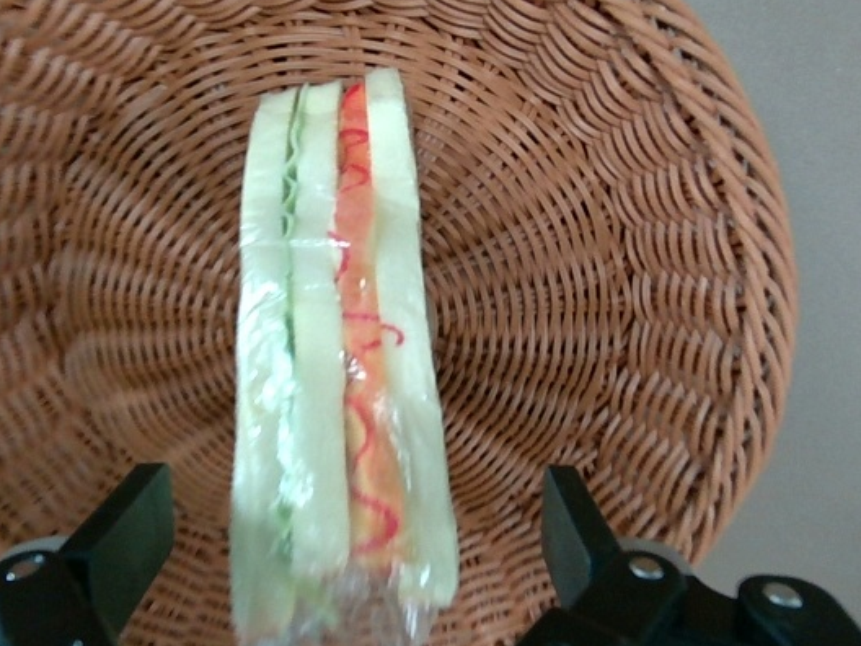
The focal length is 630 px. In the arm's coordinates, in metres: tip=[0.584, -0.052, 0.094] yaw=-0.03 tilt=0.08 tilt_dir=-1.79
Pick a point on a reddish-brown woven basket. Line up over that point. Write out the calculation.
Reddish-brown woven basket: pixel (609, 248)
Where the gripper would land: (361, 475)
Offset right in the image ≈ 0.086 m
Offset up in the image ≈ 0.043 m
Image right, in the arm's axes = (cos(yaw), sin(yaw)) = (cos(-0.03), sin(-0.03)) = (1.000, -0.030)
Image up, in the arm's axes = (-sin(yaw), cos(yaw)) = (0.030, 1.000)
Move = offset right × image right + offset up × image up = 0.086 × (1.000, -0.030) + 0.043 × (0.030, 1.000) = (0.087, 0.040) m
New position = tip + move = (0.584, -0.052) + (0.087, 0.040) = (0.671, -0.012) m
Length of the move = √(0.087² + 0.040²) = 0.096 m
Lined up before moving (within 0.02 m)? 0.096 ≥ 0.02, so no
